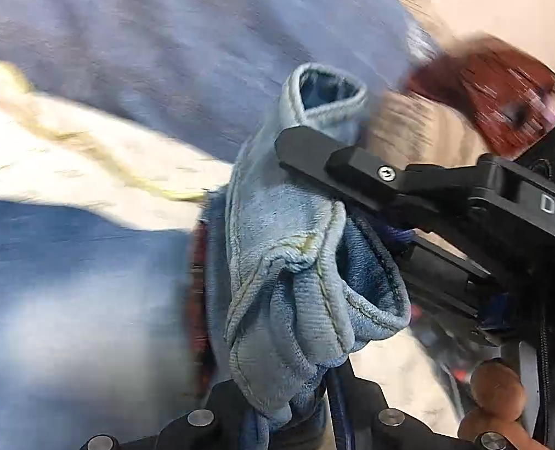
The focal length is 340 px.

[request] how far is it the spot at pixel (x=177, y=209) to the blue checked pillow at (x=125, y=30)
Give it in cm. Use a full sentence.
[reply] From the spot at pixel (x=177, y=209) to the blue checked pillow at (x=125, y=30) it is 19.2 centimeters.
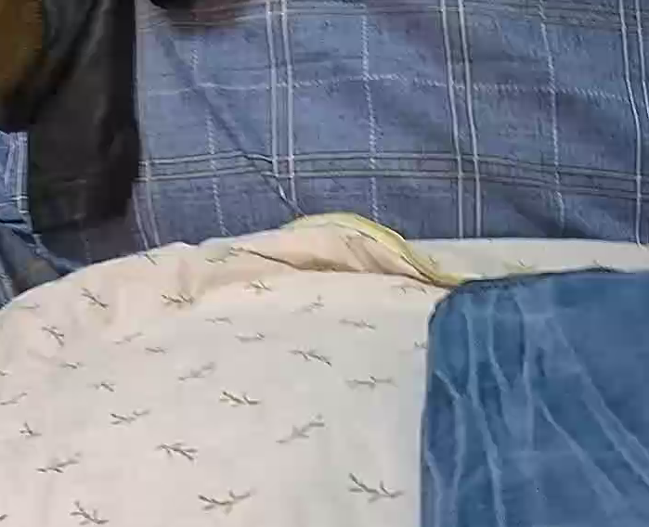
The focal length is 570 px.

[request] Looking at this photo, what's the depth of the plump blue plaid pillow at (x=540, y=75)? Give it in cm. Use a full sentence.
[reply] The camera sees the plump blue plaid pillow at (x=540, y=75) at a depth of 48.2 centimeters.
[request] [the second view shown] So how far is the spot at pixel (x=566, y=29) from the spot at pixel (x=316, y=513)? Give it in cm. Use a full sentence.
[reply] The spot at pixel (x=566, y=29) and the spot at pixel (x=316, y=513) are 47.0 centimeters apart.
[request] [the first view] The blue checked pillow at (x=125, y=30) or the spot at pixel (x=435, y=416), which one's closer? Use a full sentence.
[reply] In the depth comparison of the spot at pixel (x=435, y=416) and the blue checked pillow at (x=125, y=30), the closer one is the blue checked pillow at (x=125, y=30).
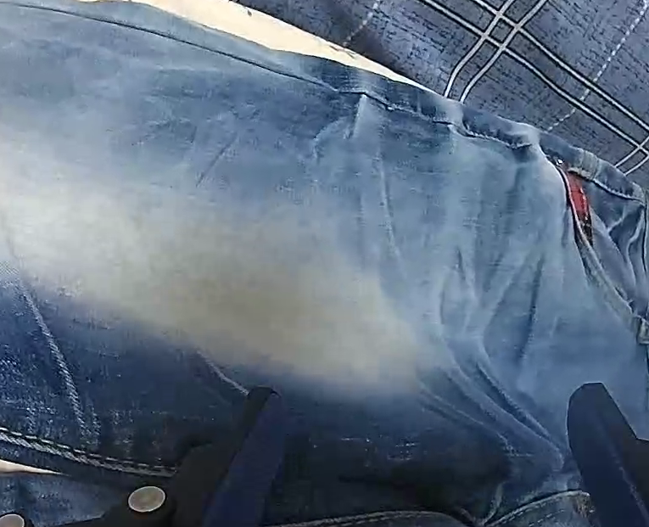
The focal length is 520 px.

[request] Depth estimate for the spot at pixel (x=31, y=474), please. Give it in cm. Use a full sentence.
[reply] Measured from the camera, the spot at pixel (x=31, y=474) is 10.6 centimeters away.
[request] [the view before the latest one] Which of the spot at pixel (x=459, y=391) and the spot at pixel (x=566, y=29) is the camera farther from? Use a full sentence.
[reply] In terms of distance to the camera, between the spot at pixel (x=459, y=391) and the spot at pixel (x=566, y=29) the larger belongs to the spot at pixel (x=566, y=29).
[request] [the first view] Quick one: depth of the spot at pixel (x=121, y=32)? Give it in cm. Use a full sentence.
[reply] Seen from the camera, the spot at pixel (x=121, y=32) lies at a depth of 26.8 centimeters.
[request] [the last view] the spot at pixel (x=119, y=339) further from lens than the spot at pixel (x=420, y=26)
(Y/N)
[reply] N
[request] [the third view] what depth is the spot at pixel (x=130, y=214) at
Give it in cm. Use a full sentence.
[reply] The camera is separated from the spot at pixel (x=130, y=214) by 13.9 centimeters.
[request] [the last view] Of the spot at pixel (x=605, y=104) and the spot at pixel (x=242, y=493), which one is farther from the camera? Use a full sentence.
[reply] When the spot at pixel (x=242, y=493) and the spot at pixel (x=605, y=104) are compared by camera distance, the farther is the spot at pixel (x=605, y=104).
